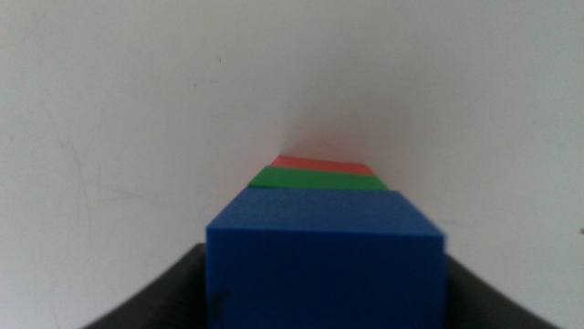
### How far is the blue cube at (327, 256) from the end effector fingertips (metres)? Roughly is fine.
0.03 metres, roughly.

